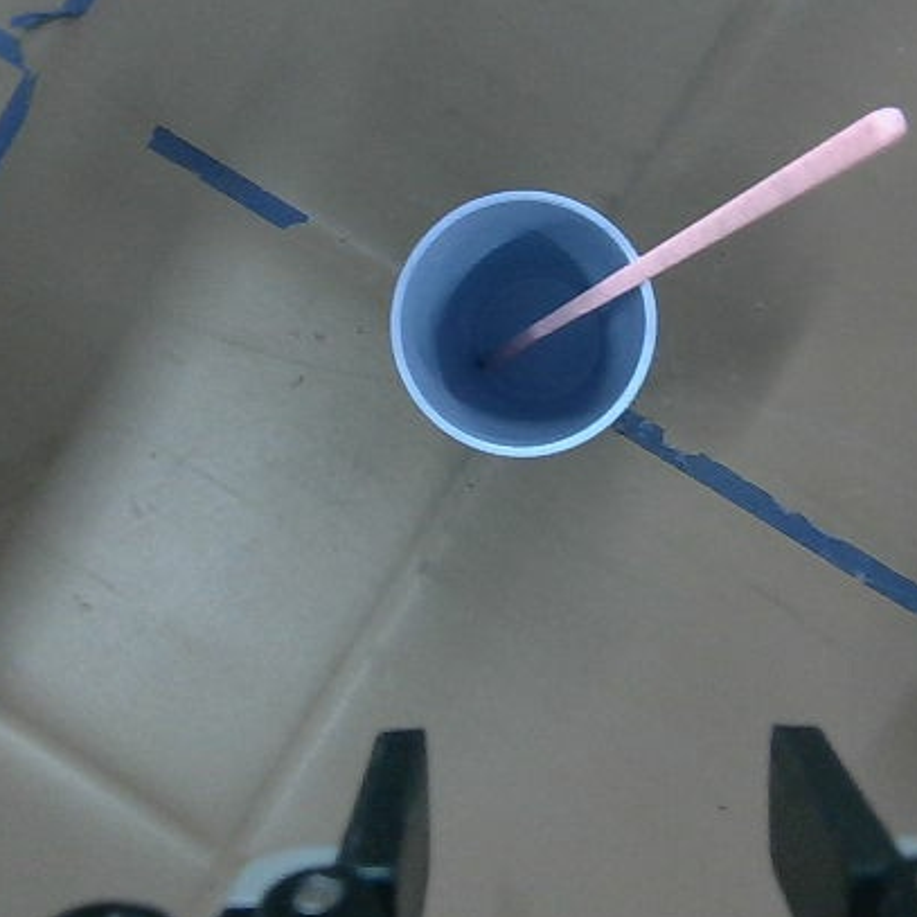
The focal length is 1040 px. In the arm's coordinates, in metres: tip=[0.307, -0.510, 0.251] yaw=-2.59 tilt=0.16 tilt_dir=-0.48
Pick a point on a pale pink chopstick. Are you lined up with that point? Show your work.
Pale pink chopstick: pixel (879, 131)
Spot straight below the gripper: (607, 584)
Gap right in the picture: about 0.057 m
Gap up in the picture: about 0.115 m
Picture right, in the arm's axes = (cos(yaw), sin(yaw)) = (cos(-2.59), sin(-2.59)) = (-0.852, -0.524)
Picture up, in the arm's axes = (-sin(yaw), cos(yaw)) = (0.524, -0.852)
Move = gap right * picture right + gap up * picture up = 0.057 * (-0.852, -0.524) + 0.115 * (0.524, -0.852) = (0.012, -0.128) m
Goal = tip + move = (0.307, -0.510) + (0.012, -0.128) = (0.319, -0.638) m
Distance to move = sqrt(0.012^2 + (-0.128)^2) = 0.129 m
Lined up (within 0.02 m)? 0.129 >= 0.02, so no
